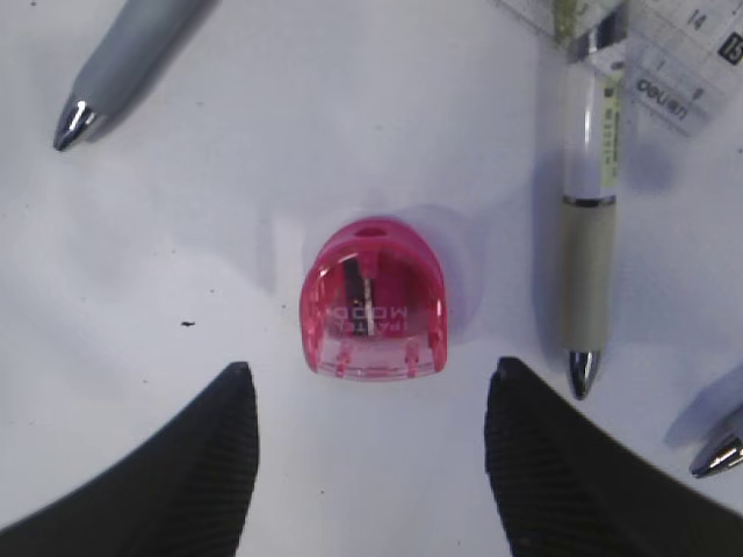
Looking through the gripper camera, what's the vertical distance between the gripper's aim line and the grey pen located at (148, 26)? Round it.
Up by 3 in

How far is the pink pencil sharpener located at (373, 304) from my fingertips? Round it.
Approximately 1 in

How much do the fingers need to go left or right to get in line with the grey pen located at (148, 26)? Round it.
Left by 2 in

